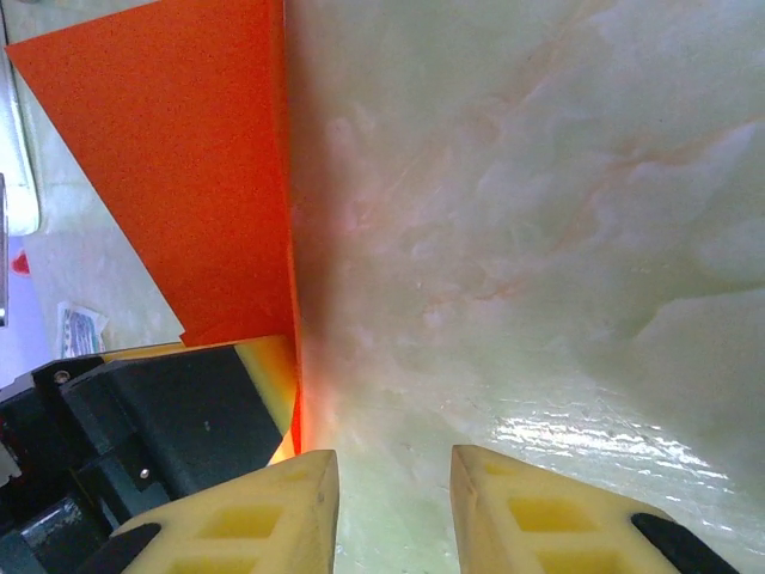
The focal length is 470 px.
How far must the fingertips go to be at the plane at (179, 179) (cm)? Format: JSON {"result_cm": 14.2}
